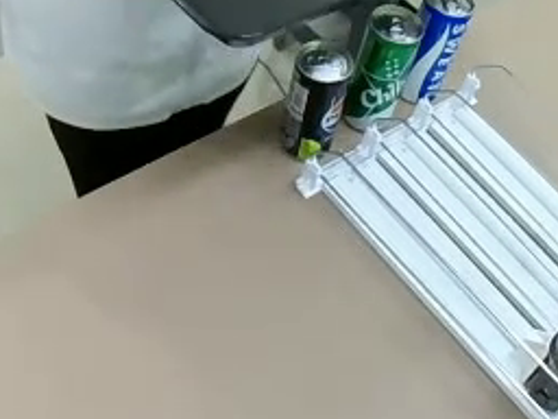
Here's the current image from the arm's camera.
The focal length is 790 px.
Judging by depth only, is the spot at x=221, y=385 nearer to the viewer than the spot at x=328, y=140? yes
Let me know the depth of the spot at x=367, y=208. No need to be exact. 29 inches
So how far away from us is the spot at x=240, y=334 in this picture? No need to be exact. 26 inches
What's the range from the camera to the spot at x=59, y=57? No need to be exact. 33 inches
